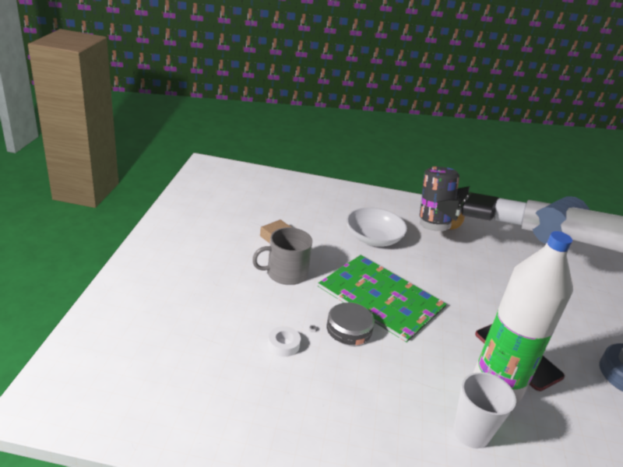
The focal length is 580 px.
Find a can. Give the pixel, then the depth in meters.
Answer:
[350, 324], 1.027 meters

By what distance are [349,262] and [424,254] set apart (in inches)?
7.51

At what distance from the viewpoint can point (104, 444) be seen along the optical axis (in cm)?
81.5

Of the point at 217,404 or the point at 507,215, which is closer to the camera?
the point at 217,404

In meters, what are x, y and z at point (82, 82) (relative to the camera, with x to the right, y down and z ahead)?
(-0.911, -0.604, 2.305)

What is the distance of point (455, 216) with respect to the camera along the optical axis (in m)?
1.210

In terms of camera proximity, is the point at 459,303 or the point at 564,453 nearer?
the point at 564,453

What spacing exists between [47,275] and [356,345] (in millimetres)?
1613

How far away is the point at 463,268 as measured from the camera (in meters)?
1.268

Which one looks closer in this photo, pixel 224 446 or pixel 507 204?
pixel 224 446

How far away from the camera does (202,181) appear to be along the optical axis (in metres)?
1.449

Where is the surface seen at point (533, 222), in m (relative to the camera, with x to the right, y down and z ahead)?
(0.448, -0.023, 1.168)

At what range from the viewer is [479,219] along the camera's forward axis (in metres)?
1.451

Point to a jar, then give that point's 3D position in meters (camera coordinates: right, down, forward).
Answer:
(434, 192), at (0.263, -0.087, 1.230)

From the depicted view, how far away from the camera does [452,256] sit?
1302 mm

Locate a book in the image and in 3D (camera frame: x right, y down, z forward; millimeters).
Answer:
(383, 296), at (142, 125, 1141)

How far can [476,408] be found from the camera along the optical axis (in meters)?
0.824

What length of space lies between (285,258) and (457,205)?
378 mm

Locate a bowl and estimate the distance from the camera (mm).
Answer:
(375, 226), 1360 mm

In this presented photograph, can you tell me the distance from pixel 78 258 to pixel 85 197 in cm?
39.1

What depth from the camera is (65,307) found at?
82.09 inches
